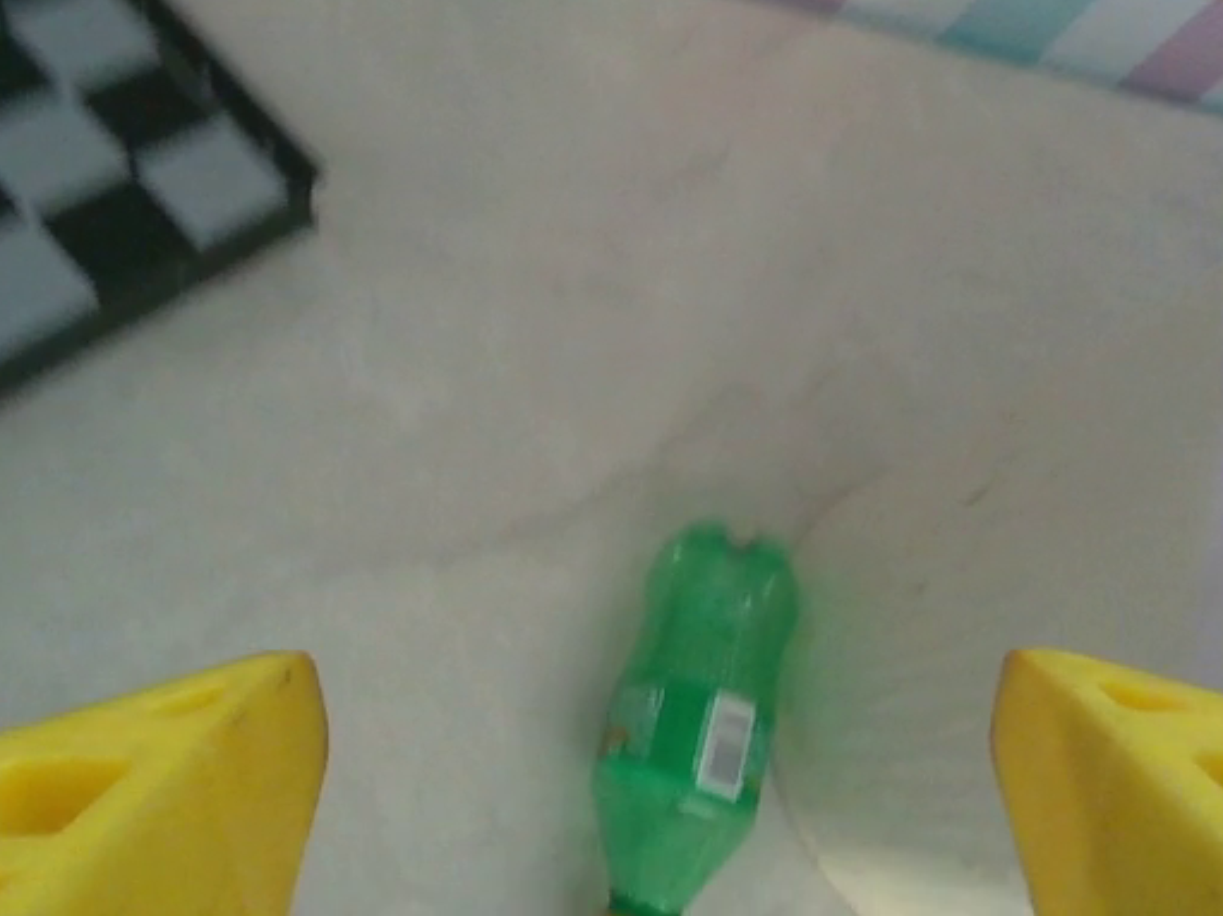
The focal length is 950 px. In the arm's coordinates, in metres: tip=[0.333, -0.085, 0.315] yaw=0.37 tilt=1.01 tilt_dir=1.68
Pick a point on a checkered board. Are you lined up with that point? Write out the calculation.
Checkered board: at (68, 149)
Going straight down, the gripper lands at: (333, 819)
Error right in the image: about -0.133 m
Error up in the image: about 0.220 m
Image right, in the arm's axes = (cos(yaw), sin(yaw)) = (cos(0.37), sin(0.37)) = (0.932, 0.362)
Image up, in the arm's axes = (-sin(yaw), cos(yaw)) = (-0.362, 0.932)
Move = error right * image right + error up * image up = -0.133 * (0.932, 0.362) + 0.220 * (-0.362, 0.932) = (-0.204, 0.157) m
Target = tip + move = (0.333, -0.085) + (-0.204, 0.157) = (0.129, 0.072) m
Length of the move = sqrt((-0.204)^2 + 0.157^2) = 0.257 m
Lined up (within 0.02 m)? 0.257 >= 0.02, so no
